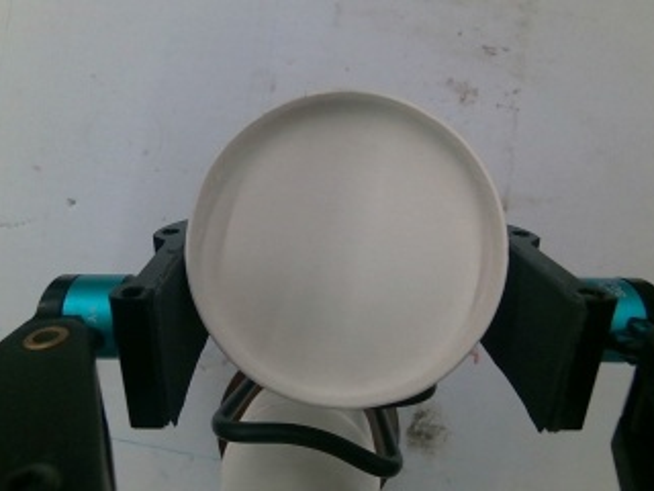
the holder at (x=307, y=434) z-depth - 14 centimeters
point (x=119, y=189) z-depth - 28 centimeters
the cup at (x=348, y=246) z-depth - 8 centimeters
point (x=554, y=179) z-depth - 28 centimeters
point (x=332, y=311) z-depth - 8 centimeters
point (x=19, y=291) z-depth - 27 centimeters
